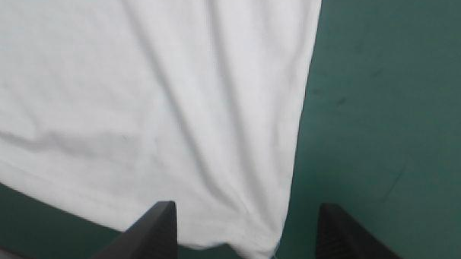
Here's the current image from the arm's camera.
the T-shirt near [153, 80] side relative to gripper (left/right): left
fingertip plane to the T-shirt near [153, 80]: 17.2 centimeters
